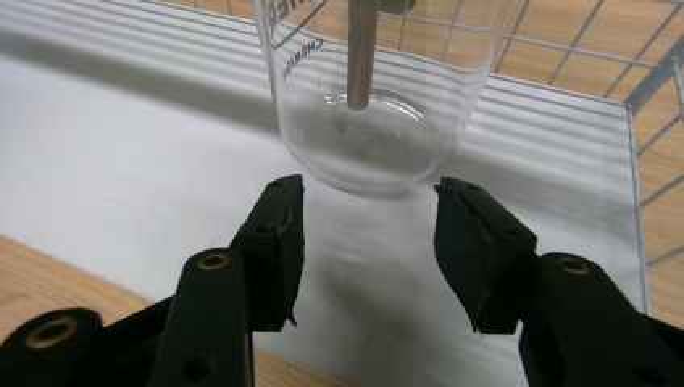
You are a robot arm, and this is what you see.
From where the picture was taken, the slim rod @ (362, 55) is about 9.6 cm away.
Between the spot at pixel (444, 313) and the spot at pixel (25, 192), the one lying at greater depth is the spot at pixel (25, 192).
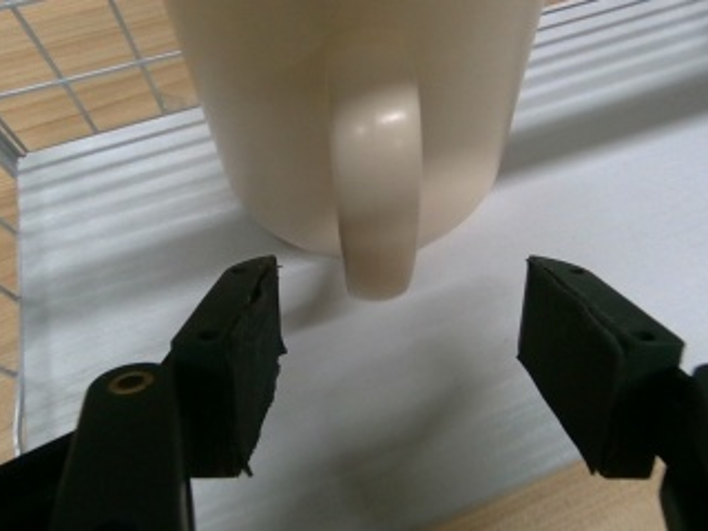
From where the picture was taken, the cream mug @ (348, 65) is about 7.0 cm away.
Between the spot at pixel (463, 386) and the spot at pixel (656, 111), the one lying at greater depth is the spot at pixel (656, 111).
